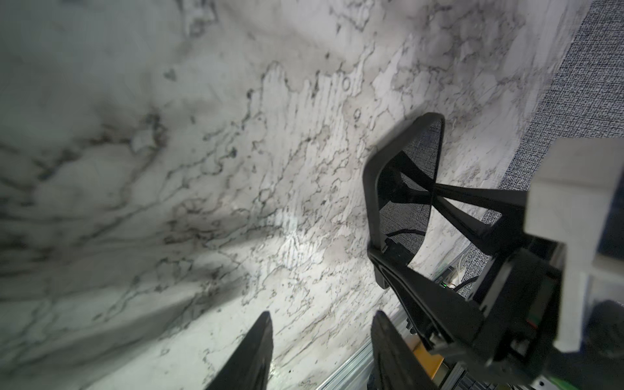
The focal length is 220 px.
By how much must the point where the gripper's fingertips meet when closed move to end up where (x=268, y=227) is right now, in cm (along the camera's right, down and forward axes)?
(-2.2, -3.9, 0.3)

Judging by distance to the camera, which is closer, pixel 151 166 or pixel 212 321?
pixel 151 166

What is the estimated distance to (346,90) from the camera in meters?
0.097

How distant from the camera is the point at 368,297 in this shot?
0.222 meters

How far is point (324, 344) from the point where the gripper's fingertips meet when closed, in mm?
119

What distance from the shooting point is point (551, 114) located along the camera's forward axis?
0.526m

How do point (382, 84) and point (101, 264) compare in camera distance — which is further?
point (382, 84)

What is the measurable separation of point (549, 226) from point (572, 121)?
677 millimetres

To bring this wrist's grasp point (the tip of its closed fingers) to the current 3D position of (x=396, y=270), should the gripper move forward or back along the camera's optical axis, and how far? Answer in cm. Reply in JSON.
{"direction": "forward", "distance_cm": 5.6}

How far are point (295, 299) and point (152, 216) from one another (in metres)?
0.094

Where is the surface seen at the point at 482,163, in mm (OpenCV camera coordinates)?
(244, -52, 328)

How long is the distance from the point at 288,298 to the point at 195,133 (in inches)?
3.91

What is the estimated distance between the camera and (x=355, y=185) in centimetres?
13.0

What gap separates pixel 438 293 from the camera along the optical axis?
0.427 feet

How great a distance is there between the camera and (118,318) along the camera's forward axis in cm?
7.0

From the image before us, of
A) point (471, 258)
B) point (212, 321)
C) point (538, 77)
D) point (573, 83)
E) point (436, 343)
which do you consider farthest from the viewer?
point (471, 258)

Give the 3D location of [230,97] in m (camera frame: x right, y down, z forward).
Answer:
(-0.028, -0.029, 0.067)

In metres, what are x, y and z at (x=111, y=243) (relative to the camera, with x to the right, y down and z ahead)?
(-0.059, 0.011, 0.061)

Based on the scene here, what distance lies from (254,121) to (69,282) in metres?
0.066

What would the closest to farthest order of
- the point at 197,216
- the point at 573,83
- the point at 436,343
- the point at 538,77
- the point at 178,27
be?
the point at 178,27, the point at 197,216, the point at 436,343, the point at 538,77, the point at 573,83

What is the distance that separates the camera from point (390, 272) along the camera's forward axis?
158 mm

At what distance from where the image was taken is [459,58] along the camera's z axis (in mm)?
154

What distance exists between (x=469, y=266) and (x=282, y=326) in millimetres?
733

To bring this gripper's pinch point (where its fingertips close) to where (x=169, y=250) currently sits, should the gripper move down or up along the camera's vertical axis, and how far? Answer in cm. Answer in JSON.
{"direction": "up", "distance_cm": 3.5}

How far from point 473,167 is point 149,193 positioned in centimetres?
35.9

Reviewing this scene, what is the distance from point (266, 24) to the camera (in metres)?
0.066

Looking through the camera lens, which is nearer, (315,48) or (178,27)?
(178,27)
